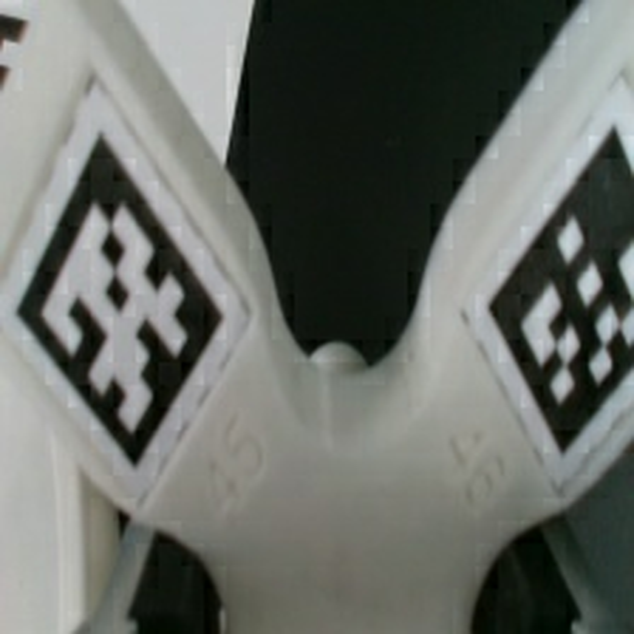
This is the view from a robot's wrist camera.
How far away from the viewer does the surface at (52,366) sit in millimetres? 58 mm
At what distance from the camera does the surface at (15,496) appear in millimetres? 130 mm
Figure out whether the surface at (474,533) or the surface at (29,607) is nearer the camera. The surface at (474,533)
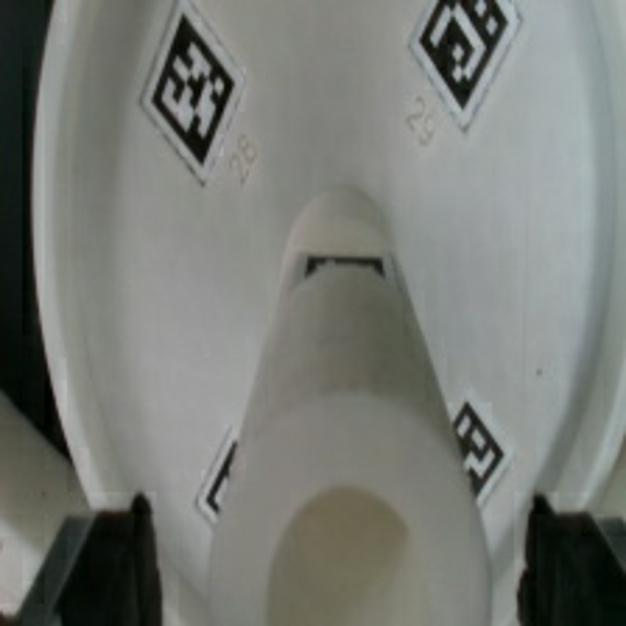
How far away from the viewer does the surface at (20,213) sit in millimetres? 158 mm
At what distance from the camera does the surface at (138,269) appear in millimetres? 158 mm
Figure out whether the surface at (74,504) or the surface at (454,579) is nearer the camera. The surface at (454,579)
